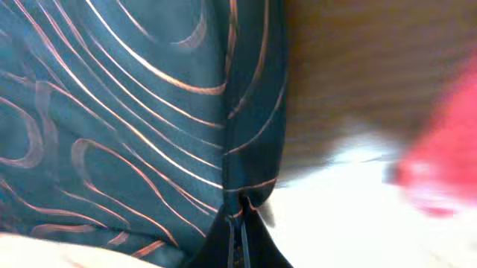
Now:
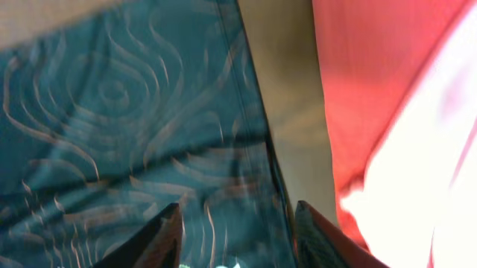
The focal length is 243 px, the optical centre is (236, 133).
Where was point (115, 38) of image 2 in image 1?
out of view
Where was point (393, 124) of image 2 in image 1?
out of view
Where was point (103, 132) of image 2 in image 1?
out of view
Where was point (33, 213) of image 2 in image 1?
out of view
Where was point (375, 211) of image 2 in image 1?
out of view
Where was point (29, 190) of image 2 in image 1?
out of view
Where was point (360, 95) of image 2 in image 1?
out of view
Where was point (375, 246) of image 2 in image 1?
out of view
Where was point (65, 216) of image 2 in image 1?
out of view
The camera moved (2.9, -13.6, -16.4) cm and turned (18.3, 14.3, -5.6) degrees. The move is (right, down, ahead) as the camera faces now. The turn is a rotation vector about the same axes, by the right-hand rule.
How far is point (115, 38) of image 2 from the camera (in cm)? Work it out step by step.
Match in image 1: out of view, so can't triangulate
Depth: about 22.7 cm
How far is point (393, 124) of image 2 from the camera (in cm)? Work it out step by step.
Match in image 1: out of view, so can't triangulate
Depth: about 19.3 cm
